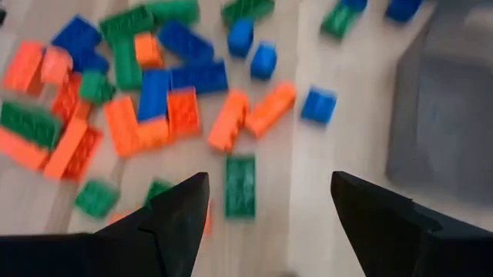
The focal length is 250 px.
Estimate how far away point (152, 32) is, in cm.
31.8
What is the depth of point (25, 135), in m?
0.260
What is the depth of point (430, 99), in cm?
29.4
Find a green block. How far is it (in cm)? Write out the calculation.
Position in the image: (240, 185)
Edges: (240, 155), (240, 218)
Apparent size = 218 - 155 = 63 px
Physical size: about 6.4 cm
Distance from the camera = focal length * physical size / apparent size = 250 * 6.4 / 63 = 25.4 cm
